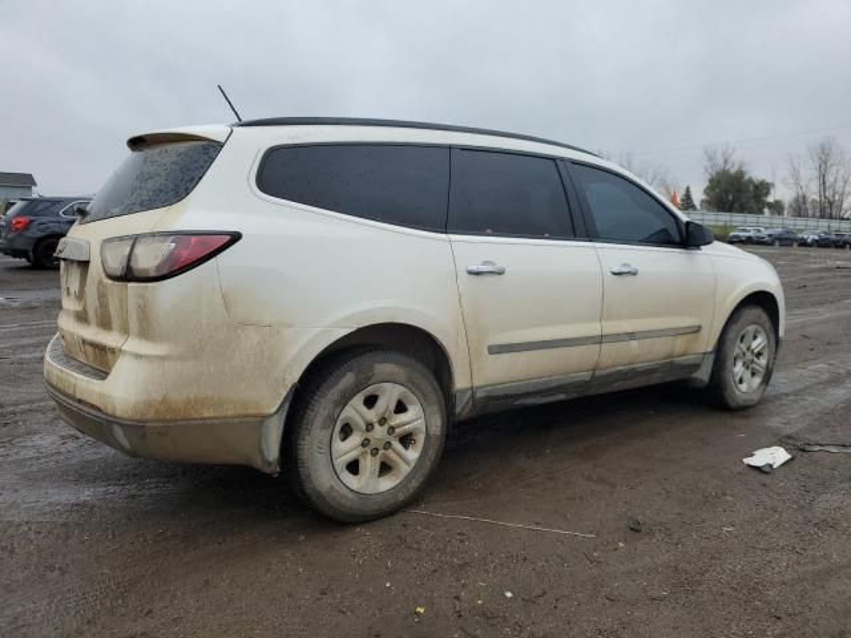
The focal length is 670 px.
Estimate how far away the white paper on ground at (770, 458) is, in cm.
399.4
